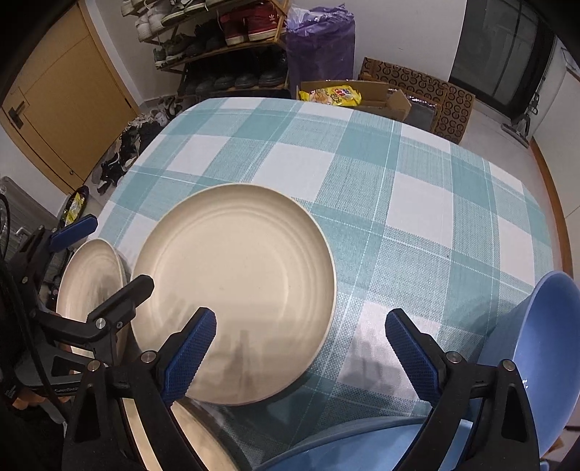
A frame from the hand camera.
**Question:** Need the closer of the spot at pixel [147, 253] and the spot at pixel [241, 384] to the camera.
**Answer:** The spot at pixel [241, 384]

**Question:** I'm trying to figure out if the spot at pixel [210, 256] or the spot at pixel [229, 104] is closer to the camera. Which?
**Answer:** The spot at pixel [210, 256]

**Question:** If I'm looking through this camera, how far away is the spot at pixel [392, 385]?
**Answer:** 0.151 m

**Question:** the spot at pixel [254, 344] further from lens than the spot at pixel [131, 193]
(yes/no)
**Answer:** No

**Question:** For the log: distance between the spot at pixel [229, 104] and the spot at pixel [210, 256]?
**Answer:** 0.287 m

